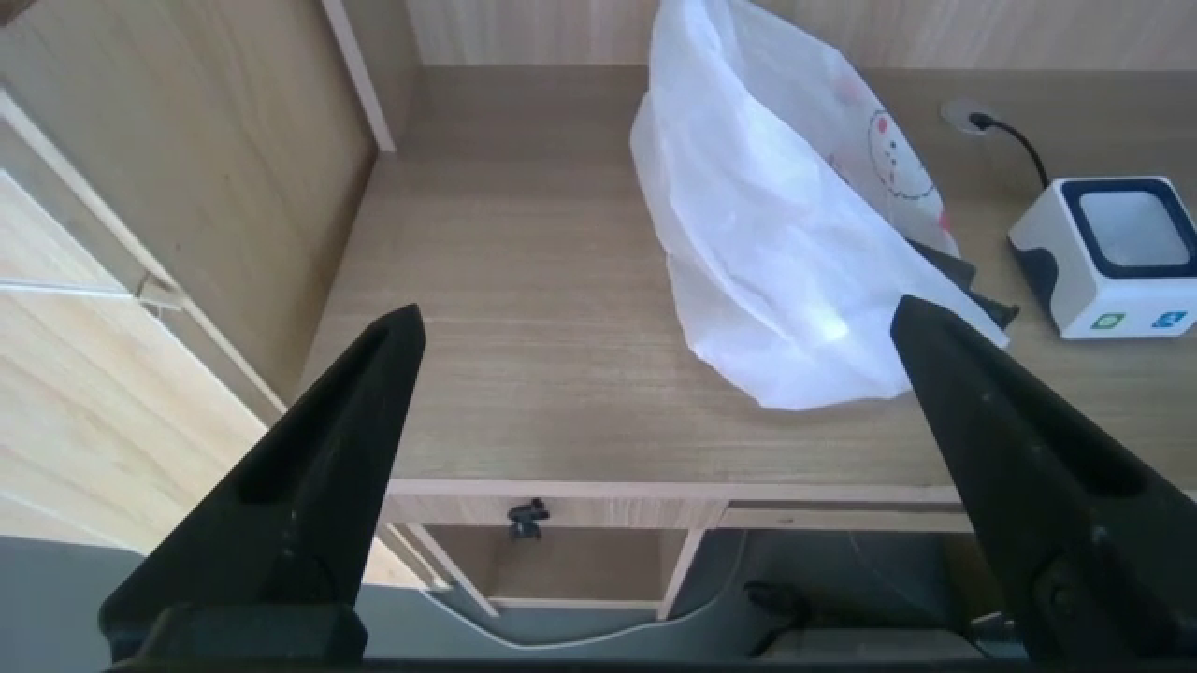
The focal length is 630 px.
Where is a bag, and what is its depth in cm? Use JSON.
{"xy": [786, 223], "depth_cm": 39.2}
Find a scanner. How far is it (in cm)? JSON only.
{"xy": [1113, 253], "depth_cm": 43.1}
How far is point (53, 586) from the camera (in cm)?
109.3
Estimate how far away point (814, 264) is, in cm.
39.0
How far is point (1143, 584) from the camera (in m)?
0.069
